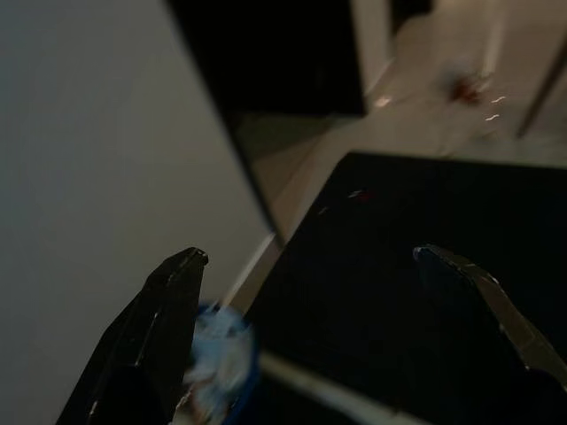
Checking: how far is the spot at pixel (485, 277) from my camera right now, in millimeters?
Roughly 85 mm
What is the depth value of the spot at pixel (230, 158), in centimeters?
Roughly 94.1 cm
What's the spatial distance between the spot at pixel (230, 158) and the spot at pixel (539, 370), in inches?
Roughly 35.9 in
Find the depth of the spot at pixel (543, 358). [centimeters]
Roughly 6.7 cm
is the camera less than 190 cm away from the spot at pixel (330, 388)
Yes
